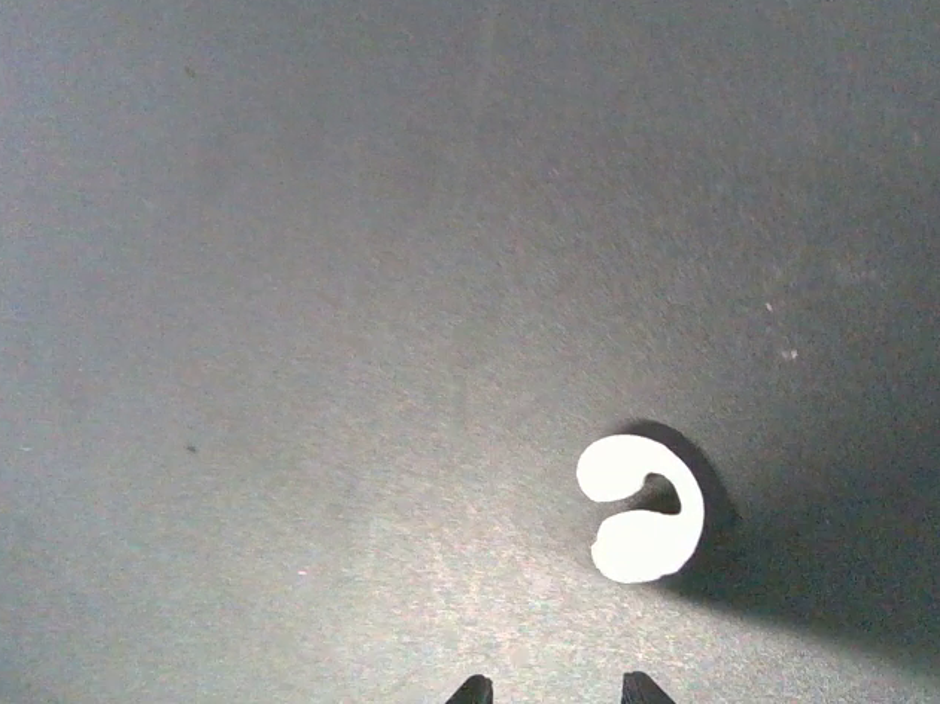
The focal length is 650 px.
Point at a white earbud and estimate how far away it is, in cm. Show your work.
Location: (645, 541)
Edges: (630, 435), (657, 578)
Size in pixels = sqrt((657 - 630)**2 + (578 - 435)**2) = 146 px
Actual size ~ 3.0 cm
Depth = focal length * actual size / size in pixels = 650 * 3.0 / 146 = 13.4 cm
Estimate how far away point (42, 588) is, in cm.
21.1
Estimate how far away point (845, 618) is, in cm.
11.9
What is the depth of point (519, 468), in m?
0.146
